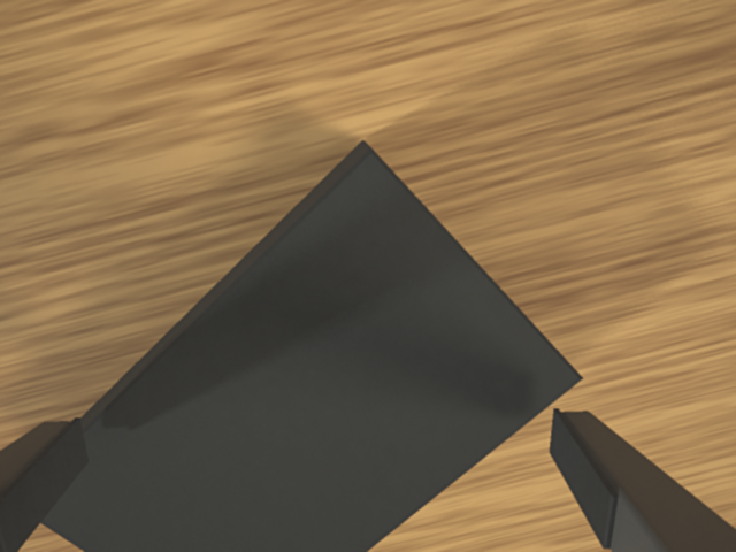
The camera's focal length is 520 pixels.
- wrist image vertical delta from the gripper axis to the box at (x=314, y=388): up 0.3 inches
- the spot at (x=472, y=171) alignment move from the gripper axis: right 1.5 inches, then up 2.0 inches
- remaining gripper advance to the spot at (x=731, y=406): 1.8 inches
- the spot at (x=409, y=282) offset left or right of the fingertips: right 0.8 inches
- sideways move to the spot at (x=731, y=406): right 4.9 inches
- TCP approach distance the box: 0.3 inches
